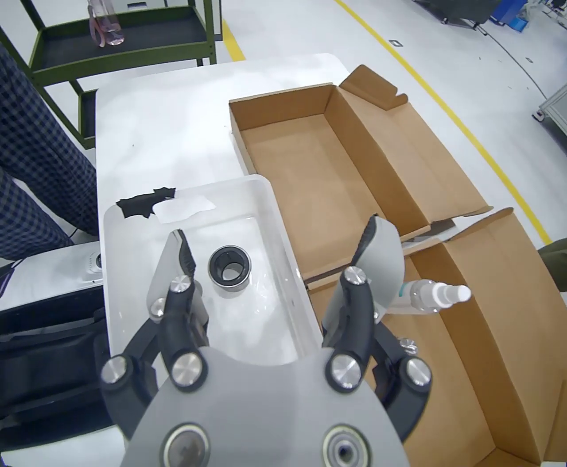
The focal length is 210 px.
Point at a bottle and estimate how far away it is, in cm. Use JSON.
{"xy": [418, 297], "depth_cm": 22.8}
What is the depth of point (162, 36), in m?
0.827
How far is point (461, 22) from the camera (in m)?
2.417
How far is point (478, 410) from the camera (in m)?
0.266
